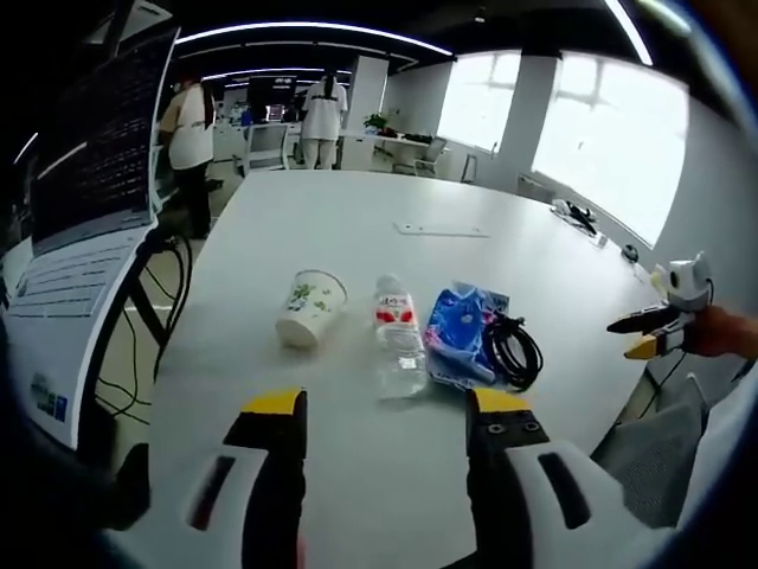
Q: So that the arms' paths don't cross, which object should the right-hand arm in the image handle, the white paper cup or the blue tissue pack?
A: The blue tissue pack
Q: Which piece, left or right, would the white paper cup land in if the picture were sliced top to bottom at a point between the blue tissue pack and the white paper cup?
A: Left
